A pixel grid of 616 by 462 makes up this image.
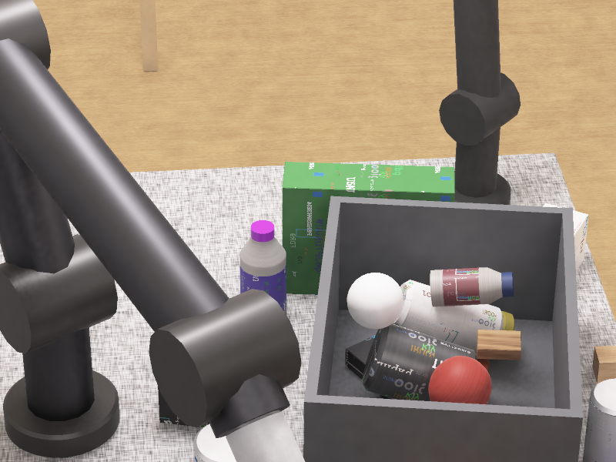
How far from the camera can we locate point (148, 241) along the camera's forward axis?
6.561 feet

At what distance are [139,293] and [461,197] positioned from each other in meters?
0.82

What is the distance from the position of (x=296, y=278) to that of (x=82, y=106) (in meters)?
2.00

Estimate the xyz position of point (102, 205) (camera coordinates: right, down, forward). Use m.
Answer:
(-0.210, -0.026, 2.026)

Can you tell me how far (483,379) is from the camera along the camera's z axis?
7.402ft

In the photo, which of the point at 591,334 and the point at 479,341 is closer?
the point at 479,341

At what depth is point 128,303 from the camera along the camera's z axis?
256.5 cm

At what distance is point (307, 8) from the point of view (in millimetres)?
4854

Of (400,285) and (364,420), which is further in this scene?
(400,285)

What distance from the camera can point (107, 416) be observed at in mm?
2328

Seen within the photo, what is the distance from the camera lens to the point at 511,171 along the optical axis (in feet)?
9.27

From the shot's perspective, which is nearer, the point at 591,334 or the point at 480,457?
the point at 480,457

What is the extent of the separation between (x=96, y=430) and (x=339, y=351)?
13.46 inches

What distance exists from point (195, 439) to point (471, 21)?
26.45 inches

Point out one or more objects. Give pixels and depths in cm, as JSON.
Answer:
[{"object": "ball", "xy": [375, 300], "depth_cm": 230.1}, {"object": "jar", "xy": [449, 318], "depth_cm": 241.5}]

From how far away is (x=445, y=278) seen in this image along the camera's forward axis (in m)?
2.38

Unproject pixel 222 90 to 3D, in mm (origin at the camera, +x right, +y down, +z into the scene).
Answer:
(-195, -322, 4534)

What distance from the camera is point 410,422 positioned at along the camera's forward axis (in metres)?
2.15
